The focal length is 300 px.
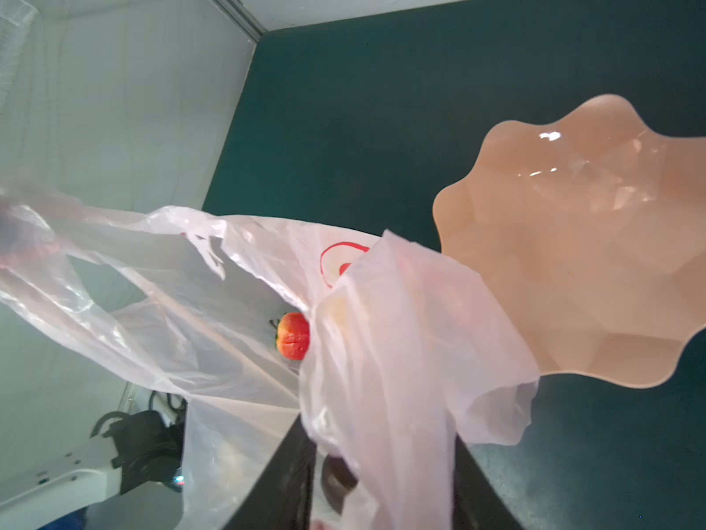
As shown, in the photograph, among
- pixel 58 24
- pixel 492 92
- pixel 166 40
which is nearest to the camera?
pixel 492 92

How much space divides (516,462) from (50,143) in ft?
2.71

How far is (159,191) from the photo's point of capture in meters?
0.68

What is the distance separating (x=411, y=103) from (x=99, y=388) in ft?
2.81

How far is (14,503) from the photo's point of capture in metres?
0.36

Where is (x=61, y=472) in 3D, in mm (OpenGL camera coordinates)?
(-353, -235, -385)

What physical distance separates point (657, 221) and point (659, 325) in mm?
95

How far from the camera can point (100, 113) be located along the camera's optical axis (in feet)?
1.86

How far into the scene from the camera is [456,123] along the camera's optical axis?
0.41 meters

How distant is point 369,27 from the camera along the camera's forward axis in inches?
21.10

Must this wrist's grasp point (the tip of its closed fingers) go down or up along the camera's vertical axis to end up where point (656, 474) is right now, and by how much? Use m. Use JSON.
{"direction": "down", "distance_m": 0.123}

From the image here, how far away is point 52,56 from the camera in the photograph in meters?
0.51

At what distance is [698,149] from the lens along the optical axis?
8.98 inches

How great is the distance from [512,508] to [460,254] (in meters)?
0.25

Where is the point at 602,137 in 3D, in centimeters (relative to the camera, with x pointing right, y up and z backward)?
(25.0, 12.0, -28.4)

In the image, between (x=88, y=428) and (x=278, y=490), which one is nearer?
(x=278, y=490)

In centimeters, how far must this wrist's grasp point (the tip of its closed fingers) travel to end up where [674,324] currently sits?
28.8

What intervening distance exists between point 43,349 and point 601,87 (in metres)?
0.98

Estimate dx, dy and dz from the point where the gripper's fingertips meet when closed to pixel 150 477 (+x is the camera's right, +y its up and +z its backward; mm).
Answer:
(-281, -225, -334)

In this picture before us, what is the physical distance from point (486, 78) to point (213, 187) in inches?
24.16

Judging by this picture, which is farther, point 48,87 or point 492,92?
point 48,87

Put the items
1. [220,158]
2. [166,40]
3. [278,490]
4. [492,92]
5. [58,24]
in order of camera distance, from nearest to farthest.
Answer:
[278,490] → [492,92] → [58,24] → [166,40] → [220,158]

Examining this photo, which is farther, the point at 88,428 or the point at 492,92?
the point at 88,428

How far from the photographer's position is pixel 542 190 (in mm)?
323

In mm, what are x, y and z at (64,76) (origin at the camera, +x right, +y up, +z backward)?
(-490, 300, -521)

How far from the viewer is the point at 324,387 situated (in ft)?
0.27

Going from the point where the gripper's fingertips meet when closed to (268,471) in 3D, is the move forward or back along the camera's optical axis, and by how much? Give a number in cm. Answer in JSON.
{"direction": "back", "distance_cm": 2.6}
